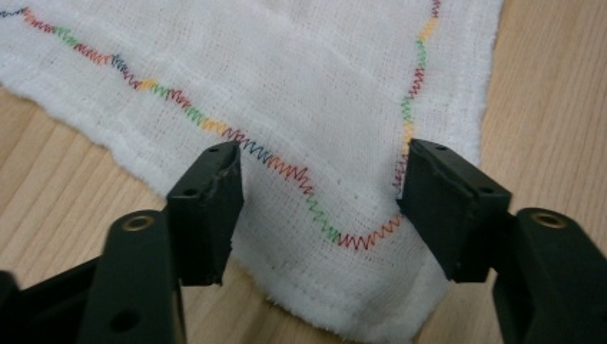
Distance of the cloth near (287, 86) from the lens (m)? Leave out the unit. 0.125
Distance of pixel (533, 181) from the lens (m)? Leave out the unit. 0.110
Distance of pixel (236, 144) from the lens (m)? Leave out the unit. 0.095
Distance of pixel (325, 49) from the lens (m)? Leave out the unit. 0.131
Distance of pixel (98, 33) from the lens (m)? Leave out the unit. 0.136
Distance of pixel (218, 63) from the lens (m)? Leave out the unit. 0.129
